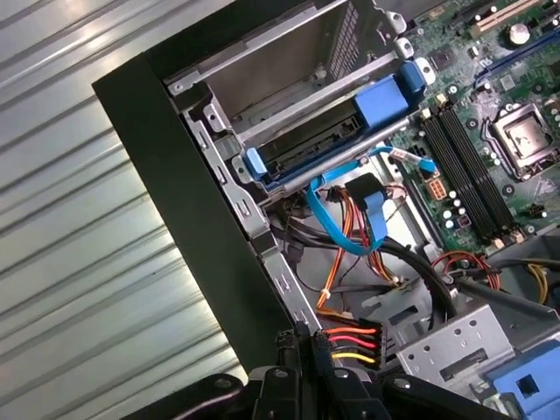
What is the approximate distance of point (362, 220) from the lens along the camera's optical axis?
0.302m

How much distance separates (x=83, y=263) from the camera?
0.379 metres

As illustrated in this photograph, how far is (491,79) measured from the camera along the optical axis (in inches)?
13.76

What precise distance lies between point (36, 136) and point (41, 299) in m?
0.181

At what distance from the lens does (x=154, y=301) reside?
0.376m

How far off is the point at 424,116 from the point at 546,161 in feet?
0.447

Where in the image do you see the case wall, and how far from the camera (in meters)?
[176,175], 0.195 meters

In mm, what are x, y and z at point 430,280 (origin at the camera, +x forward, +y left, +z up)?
(283, -124, -54)

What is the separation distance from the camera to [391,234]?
0.361 m

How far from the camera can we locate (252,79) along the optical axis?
29.3 centimetres

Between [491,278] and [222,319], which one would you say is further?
[491,278]

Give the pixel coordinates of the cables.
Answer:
[351,338]

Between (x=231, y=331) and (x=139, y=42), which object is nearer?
(x=231, y=331)

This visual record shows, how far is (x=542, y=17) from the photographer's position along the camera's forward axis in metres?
0.347

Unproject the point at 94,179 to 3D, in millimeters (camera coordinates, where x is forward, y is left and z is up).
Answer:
(382, 205, 38)

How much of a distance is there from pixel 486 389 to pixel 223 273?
6.53 inches

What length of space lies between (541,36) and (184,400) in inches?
17.59

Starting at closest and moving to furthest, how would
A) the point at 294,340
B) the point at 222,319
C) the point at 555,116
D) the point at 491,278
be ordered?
the point at 294,340
the point at 222,319
the point at 491,278
the point at 555,116

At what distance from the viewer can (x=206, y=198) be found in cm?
19.5
